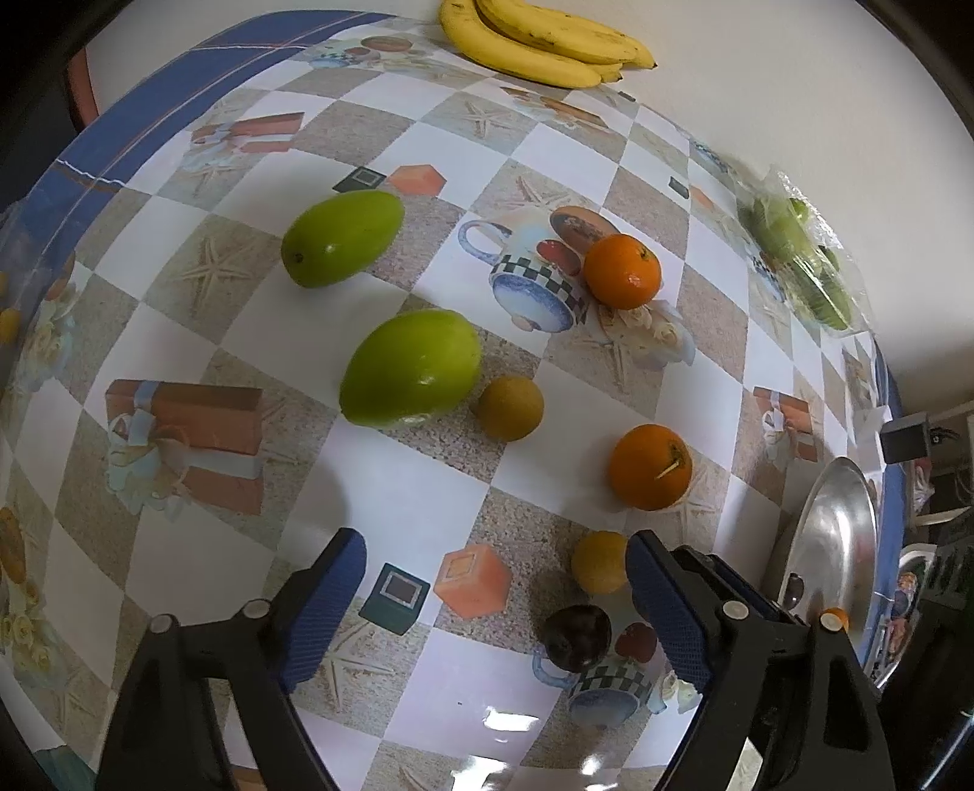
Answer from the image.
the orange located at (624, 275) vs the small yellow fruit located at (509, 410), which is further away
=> orange
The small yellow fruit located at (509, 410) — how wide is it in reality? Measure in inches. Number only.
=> 1.0
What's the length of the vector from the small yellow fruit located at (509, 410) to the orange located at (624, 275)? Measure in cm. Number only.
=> 8.7
